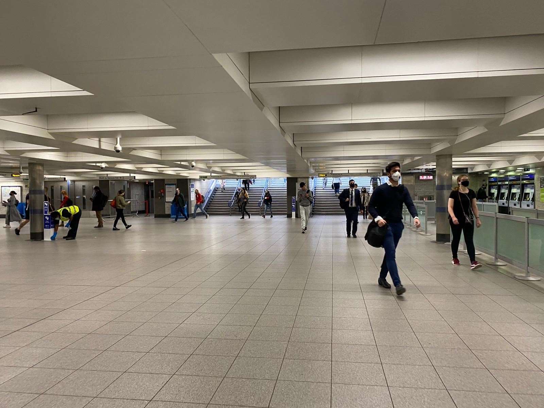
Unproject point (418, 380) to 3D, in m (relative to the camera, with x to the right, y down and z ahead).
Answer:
(1.10, 1.33, 2.82)

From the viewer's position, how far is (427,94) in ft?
18.5

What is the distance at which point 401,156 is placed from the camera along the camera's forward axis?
1438 cm

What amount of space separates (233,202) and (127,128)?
21.7 metres

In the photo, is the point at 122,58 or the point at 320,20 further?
the point at 122,58

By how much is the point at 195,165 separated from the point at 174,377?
1533cm

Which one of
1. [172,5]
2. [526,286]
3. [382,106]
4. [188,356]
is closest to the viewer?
[172,5]

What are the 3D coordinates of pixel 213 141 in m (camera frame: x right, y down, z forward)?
(-1.48, -1.58, 9.48)

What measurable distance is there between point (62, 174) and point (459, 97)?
2525cm

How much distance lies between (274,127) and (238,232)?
8.04 m

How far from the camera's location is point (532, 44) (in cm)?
452

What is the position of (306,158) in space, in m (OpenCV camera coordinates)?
(1.36, -1.81, 14.97)

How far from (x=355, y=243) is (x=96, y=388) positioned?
906 centimetres

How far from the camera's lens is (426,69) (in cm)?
481

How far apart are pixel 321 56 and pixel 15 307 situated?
517cm

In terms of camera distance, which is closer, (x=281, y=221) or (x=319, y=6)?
(x=319, y=6)

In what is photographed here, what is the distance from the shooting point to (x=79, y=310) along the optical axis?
4.73m

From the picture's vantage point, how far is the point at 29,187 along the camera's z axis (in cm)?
1313

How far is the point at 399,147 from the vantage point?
13.1m

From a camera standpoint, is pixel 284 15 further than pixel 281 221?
No

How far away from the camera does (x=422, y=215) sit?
1509 cm

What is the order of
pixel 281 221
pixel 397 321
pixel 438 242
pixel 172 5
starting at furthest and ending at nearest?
pixel 281 221 → pixel 438 242 → pixel 397 321 → pixel 172 5

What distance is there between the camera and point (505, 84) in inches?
198
